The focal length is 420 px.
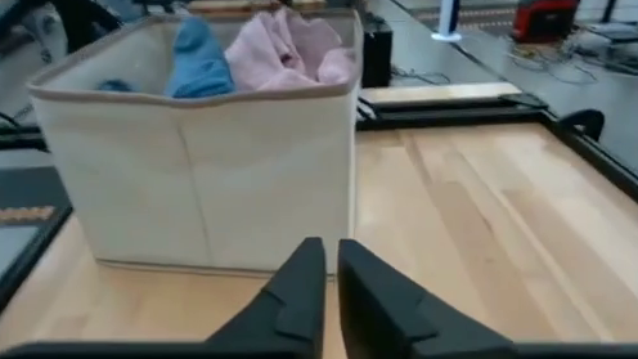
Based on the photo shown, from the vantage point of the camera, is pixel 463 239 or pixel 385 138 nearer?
pixel 463 239

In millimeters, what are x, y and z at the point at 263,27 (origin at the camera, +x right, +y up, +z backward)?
(-58, 154, -427)

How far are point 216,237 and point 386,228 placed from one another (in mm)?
204

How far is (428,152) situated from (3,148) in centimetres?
70.1

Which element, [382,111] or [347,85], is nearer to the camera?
[347,85]

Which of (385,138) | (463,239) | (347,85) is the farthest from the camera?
(385,138)

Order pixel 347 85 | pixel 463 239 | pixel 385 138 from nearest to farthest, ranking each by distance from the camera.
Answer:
1. pixel 347 85
2. pixel 463 239
3. pixel 385 138

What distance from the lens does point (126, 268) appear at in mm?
443

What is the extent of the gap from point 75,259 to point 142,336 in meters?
0.15

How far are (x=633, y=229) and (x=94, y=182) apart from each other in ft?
1.94

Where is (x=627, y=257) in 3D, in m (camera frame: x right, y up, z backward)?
(0.325, -0.084, -0.462)

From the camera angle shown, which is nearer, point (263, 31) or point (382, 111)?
point (263, 31)

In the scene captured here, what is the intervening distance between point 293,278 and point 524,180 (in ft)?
1.92

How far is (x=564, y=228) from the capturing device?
19.88 inches

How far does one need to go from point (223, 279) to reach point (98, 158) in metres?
0.17

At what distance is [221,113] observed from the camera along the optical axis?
333 millimetres

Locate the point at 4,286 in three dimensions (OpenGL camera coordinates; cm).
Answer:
(-33.8, -11.5, -41.8)

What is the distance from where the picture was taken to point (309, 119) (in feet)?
1.08

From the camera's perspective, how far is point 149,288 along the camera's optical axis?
1.374 feet

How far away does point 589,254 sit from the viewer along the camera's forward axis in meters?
0.47

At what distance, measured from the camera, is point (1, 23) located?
60.5cm

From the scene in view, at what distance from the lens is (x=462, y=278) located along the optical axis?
436 millimetres

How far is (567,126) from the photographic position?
684 mm
